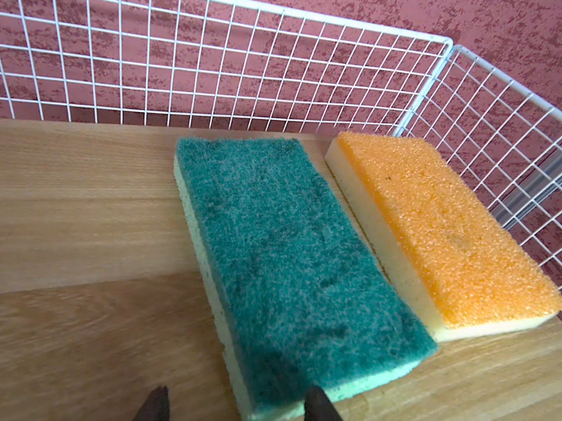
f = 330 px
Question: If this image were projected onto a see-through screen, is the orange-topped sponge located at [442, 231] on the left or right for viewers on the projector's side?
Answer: right

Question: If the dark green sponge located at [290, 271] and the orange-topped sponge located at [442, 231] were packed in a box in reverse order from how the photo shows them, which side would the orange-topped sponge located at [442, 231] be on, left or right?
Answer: left

